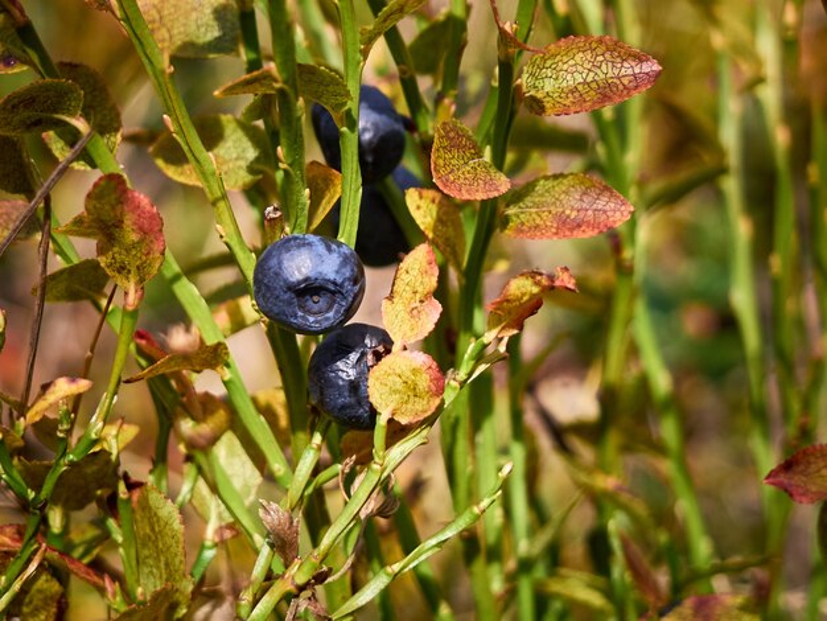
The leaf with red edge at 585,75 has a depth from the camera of 0.123 m.
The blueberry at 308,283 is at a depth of 0.115 m.
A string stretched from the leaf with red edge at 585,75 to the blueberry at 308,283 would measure 0.028 m.
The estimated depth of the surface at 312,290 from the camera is 0.116 m.
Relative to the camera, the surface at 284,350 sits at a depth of 0.128 m.
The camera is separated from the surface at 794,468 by 0.134 m.
